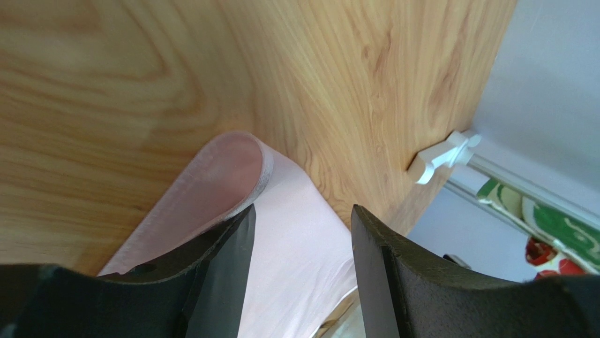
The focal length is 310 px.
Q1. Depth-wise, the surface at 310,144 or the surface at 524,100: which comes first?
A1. The surface at 310,144.

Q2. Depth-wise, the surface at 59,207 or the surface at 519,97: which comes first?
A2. The surface at 59,207.

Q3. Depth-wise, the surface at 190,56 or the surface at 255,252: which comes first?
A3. The surface at 190,56.

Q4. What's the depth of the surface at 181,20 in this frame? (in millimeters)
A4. 79 millimetres.

